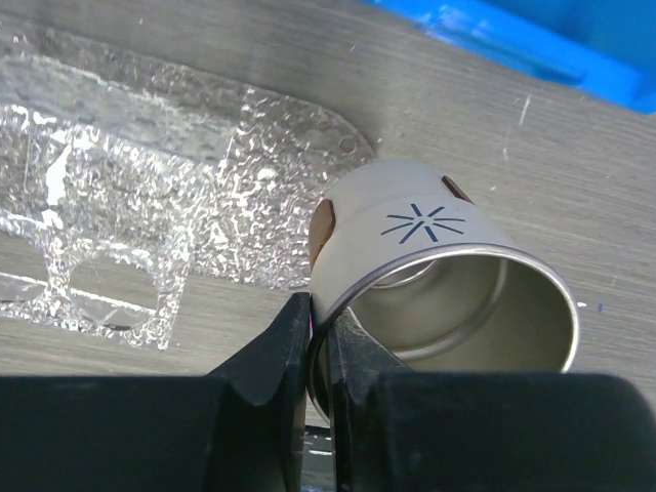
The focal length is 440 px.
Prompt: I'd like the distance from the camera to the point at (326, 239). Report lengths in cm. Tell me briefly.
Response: The point at (326, 239) sits 14.6 cm from the camera.

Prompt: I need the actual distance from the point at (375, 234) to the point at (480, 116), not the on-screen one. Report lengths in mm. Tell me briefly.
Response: Between the point at (375, 234) and the point at (480, 116), the distance is 169 mm.

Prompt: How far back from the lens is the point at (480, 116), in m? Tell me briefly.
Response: From the viewpoint of this photo, the point at (480, 116) is 0.256 m away.

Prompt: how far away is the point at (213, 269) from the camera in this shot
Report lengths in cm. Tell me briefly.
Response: The depth of the point at (213, 269) is 28.1 cm.

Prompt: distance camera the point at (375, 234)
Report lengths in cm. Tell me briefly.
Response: Looking through the camera, the point at (375, 234) is about 12.2 cm away.

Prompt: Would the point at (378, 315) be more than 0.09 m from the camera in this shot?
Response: Yes

